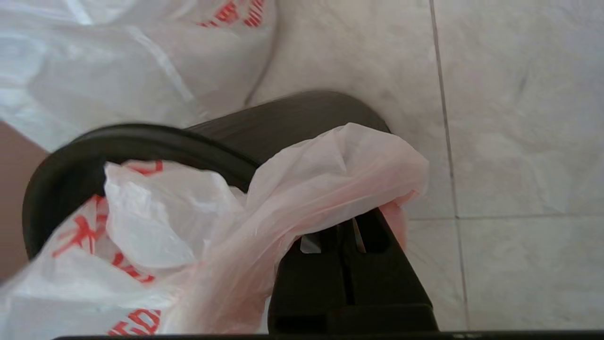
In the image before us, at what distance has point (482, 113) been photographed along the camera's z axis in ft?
1.071

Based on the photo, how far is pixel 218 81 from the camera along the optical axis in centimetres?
33.9

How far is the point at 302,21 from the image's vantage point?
37.3cm

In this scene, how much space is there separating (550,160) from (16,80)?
51.3 centimetres

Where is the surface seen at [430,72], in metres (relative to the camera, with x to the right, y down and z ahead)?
(0.141, -0.111, 0.336)

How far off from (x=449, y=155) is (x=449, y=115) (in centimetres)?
4.6

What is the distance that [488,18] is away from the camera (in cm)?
29.9

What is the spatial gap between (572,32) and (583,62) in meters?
0.030

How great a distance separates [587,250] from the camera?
32.1cm

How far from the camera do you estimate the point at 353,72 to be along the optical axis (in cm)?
37.0

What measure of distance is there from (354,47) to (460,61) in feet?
0.386

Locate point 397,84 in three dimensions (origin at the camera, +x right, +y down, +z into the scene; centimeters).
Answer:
(11.0, -10.2, 35.5)

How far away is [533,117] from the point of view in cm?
30.7

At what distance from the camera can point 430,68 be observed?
0.335 meters
